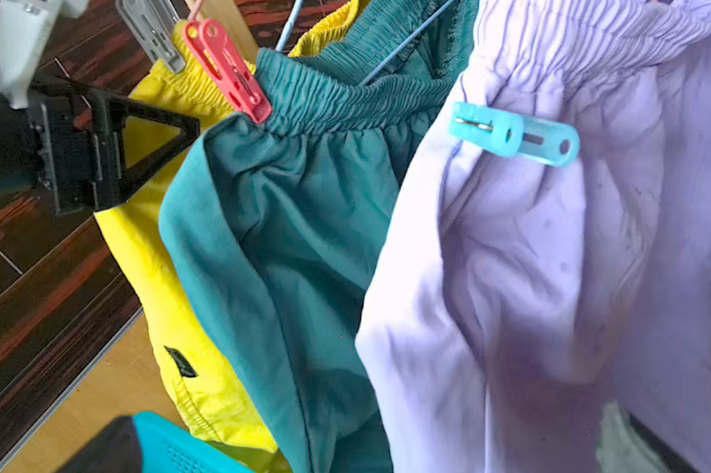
Would pulling the blue clothespin located at column 510, row 134 toward the red-pink clothespin located at column 212, row 47 mean dragging it to the left in the image?
(1) no
(2) yes

2

After spinning the image a full circle, would the blue clothespin located at column 510, row 134 lie left or right of centre?
(1) right
(2) left

1

A robot reported the red-pink clothespin located at column 212, row 47 as the more distant object compared with the blue clothespin located at column 510, row 134. Was that report accurate?
(1) no
(2) yes

2

A list sorted from nearest to farthest from the camera puts the red-pink clothespin located at column 212, row 47 before the blue clothespin located at column 510, row 134. Is that order correct or wrong?
(1) wrong
(2) correct

1

